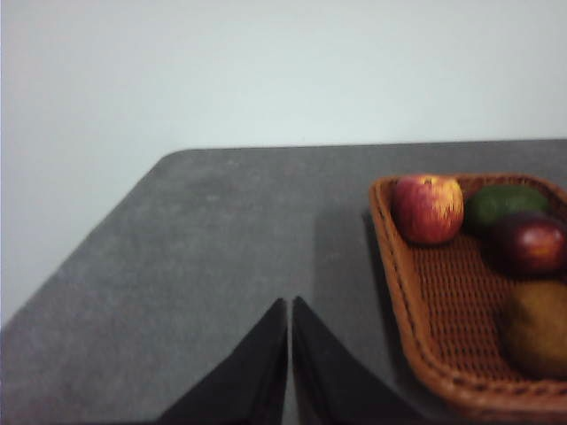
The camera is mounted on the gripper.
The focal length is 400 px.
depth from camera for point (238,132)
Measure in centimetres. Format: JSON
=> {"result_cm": 74.0}
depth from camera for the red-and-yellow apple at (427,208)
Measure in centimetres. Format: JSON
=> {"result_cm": 39.1}
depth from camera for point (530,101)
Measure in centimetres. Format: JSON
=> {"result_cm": 71.0}
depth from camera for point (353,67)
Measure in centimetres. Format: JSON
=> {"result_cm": 68.4}
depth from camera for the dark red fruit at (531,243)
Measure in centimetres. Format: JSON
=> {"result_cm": 34.3}
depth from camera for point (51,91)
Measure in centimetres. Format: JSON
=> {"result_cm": 70.9}
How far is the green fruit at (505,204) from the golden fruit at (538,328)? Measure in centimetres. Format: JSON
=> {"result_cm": 16.6}
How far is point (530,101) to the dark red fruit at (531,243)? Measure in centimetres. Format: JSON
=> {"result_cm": 48.0}
